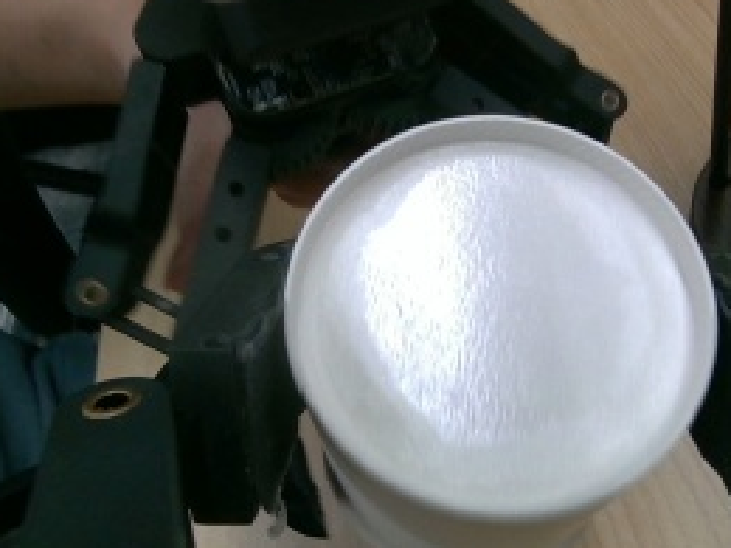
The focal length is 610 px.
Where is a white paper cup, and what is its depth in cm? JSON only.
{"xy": [504, 327], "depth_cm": 7.9}
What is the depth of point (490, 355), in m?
0.077
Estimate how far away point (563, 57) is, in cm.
14.5
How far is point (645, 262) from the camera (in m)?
0.082
